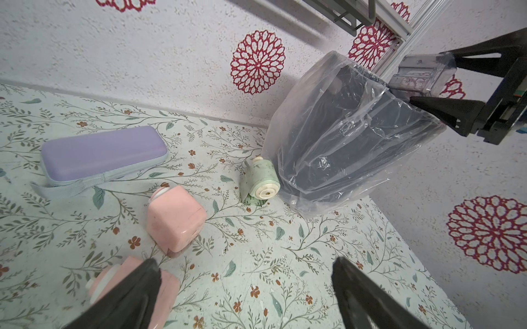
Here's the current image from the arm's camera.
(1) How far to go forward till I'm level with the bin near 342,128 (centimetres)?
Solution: 23.7 cm
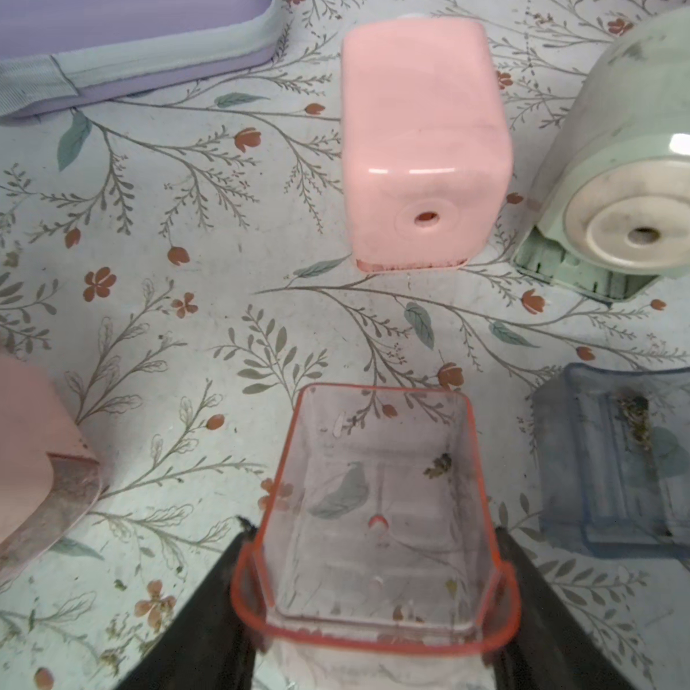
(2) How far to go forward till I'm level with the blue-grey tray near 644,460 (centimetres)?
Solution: 6.1 cm
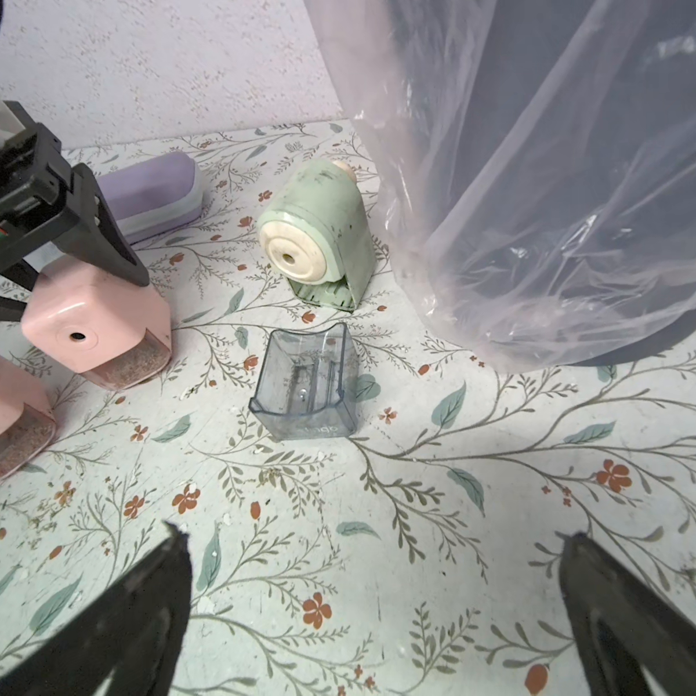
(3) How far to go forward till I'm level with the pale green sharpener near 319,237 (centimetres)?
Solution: 17.7 cm
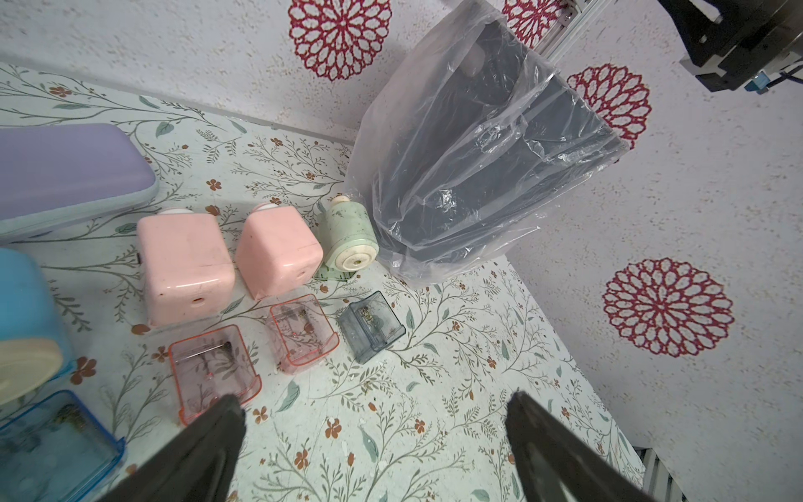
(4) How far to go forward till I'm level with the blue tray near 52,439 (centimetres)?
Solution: 4.1 cm
